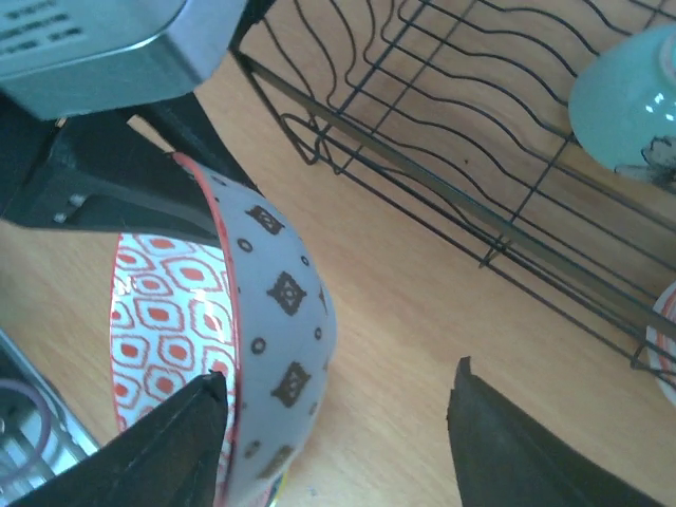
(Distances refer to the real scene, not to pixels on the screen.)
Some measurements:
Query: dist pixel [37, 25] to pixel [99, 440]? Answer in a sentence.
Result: The segment joining pixel [37, 25] and pixel [99, 440] has a length of 14.9 inches.
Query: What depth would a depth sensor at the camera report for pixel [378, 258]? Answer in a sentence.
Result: The z-distance from the camera to pixel [378, 258] is 13.6 inches.
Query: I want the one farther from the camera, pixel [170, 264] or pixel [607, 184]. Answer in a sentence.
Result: Of pixel [170, 264] and pixel [607, 184], the camera is farther from pixel [607, 184].
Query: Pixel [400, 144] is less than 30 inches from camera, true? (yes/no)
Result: Yes
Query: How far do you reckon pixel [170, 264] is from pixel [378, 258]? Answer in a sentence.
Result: The direct distance between pixel [170, 264] and pixel [378, 258] works out to 8.1 inches.
